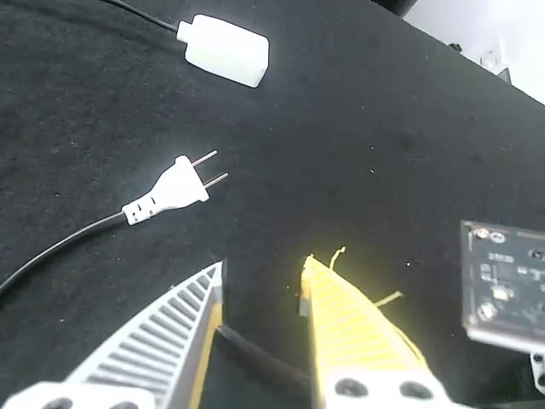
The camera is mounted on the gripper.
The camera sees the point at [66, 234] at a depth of 166 millimeters.
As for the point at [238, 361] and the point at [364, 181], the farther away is the point at [364, 181].
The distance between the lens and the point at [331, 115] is 267 millimeters.
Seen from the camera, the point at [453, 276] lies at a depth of 241 millimeters.
